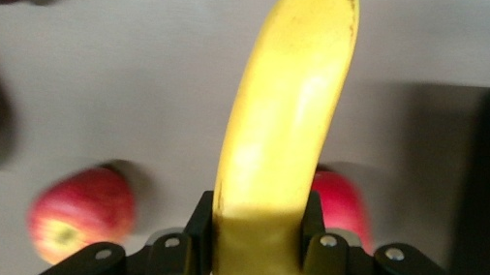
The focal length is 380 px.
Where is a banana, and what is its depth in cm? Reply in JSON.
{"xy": [302, 53], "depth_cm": 12.3}
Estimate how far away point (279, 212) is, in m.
0.125
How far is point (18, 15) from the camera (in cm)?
30.7
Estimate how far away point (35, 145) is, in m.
0.331
